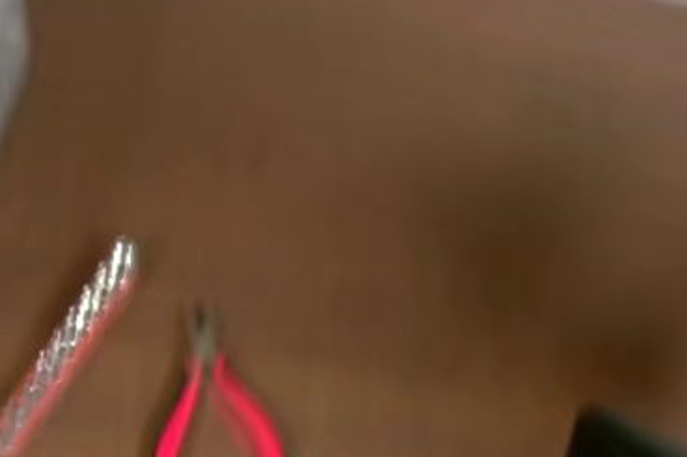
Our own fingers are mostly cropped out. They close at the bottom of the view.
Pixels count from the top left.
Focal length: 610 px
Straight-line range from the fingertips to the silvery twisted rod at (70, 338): 10.2 in.
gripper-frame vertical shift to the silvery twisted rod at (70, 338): 4.9 in down.
